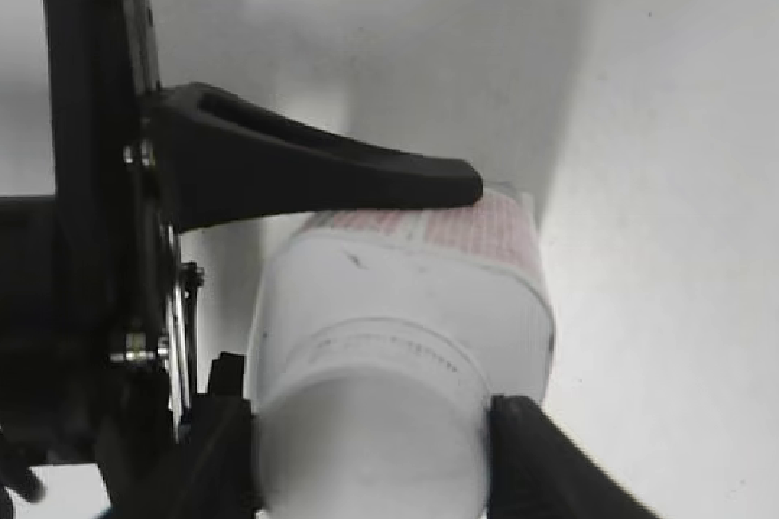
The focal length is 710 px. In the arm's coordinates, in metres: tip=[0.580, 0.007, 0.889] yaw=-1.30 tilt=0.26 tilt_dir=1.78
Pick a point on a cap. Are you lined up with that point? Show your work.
Cap: at (369, 480)
Where the gripper would land: (373, 450)
Error right in the image ~ 0.002 m
Error up in the image ~ 0.005 m (measured parallel to the ground, though from here the point appears below the landing spot)
Image right, in the arm's axes = (cos(yaw), sin(yaw)) = (cos(-1.30), sin(-1.30)) = (0.267, -0.964)
Image up, in the arm's axes = (-sin(yaw), cos(yaw)) = (0.964, 0.267)
Move = error right * image right + error up * image up = 0.002 * (0.267, -0.964) + 0.005 * (0.964, 0.267) = (0.005, -0.001) m
Target = tip + move = (0.580, 0.007) + (0.005, -0.001) = (0.585, 0.006) m
Length of the move = sqrt(0.005**2 + (-0.001)**2) = 0.005 m
Lined up (within 0.02 m)? 0.005 < 0.02, so yes
